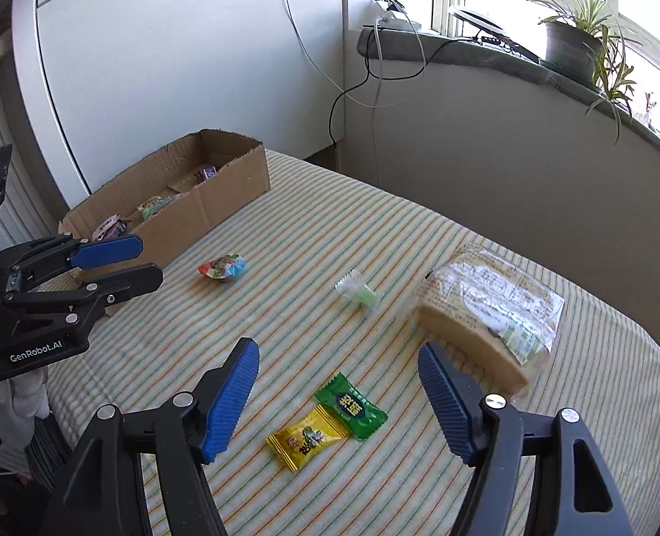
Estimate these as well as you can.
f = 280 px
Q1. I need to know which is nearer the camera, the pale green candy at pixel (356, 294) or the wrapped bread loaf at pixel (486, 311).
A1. The wrapped bread loaf

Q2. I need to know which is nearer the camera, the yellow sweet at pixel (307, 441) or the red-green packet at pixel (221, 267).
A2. The yellow sweet

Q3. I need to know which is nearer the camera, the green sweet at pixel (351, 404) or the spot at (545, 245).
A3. The green sweet at pixel (351, 404)

